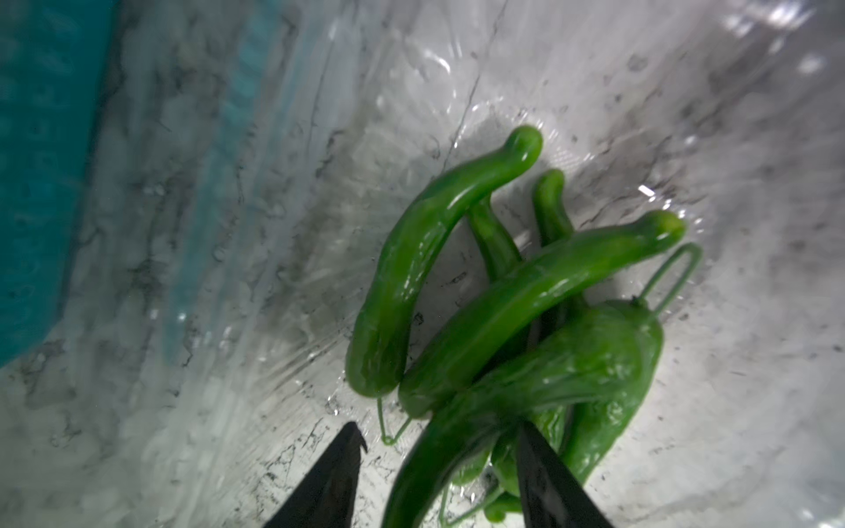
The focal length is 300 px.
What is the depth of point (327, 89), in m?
0.097
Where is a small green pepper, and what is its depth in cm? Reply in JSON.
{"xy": [376, 354], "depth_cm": 9.6}
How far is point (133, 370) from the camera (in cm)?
13.5
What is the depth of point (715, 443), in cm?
11.2
